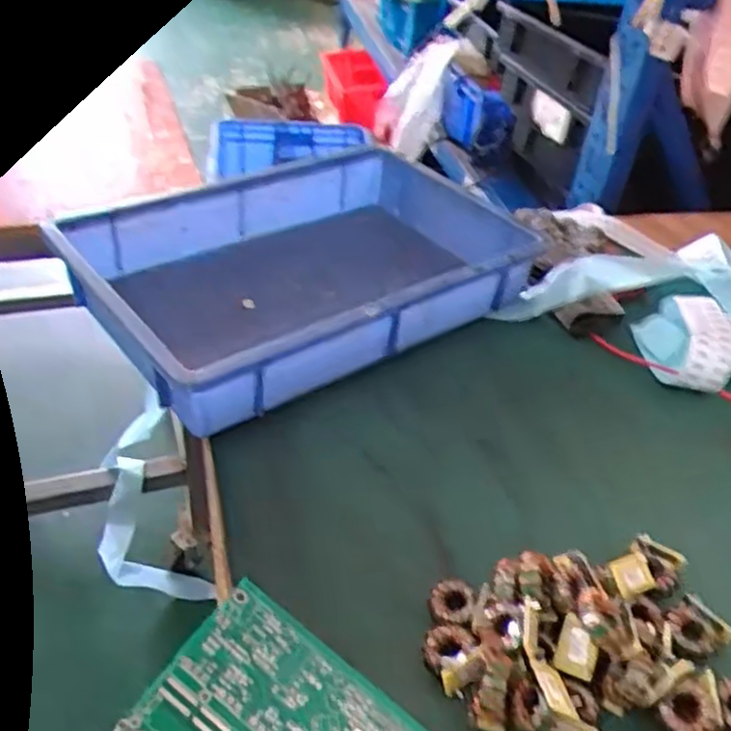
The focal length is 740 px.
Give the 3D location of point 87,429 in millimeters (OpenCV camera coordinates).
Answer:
(-502, 116, 1333)

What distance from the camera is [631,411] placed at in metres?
0.686

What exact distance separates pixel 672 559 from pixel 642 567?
1.67 inches

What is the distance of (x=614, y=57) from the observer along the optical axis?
90.1 centimetres

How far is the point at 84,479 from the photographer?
1.106 meters

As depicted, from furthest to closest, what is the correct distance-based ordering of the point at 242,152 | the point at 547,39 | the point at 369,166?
the point at 242,152, the point at 547,39, the point at 369,166

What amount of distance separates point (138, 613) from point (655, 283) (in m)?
0.955

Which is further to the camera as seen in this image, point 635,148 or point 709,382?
point 635,148

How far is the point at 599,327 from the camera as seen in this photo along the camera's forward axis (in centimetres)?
77.3

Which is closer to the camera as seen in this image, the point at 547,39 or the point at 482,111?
the point at 547,39

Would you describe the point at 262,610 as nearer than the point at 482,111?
Yes

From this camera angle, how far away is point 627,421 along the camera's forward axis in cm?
67.5

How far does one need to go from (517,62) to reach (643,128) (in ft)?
1.115

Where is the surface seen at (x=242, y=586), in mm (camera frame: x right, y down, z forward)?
(-71, 128, 428)

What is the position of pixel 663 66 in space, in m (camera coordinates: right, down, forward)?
(0.373, -0.374, 0.922)

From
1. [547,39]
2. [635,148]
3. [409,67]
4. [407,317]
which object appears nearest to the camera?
[407,317]

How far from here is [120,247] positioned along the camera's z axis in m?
0.714

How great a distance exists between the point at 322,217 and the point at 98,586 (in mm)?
751

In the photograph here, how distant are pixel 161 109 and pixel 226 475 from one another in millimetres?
649

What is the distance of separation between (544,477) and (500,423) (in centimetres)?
5.8

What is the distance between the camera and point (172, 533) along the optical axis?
49.53 inches

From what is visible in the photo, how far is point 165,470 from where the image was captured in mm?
1141

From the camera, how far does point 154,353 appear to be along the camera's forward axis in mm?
549
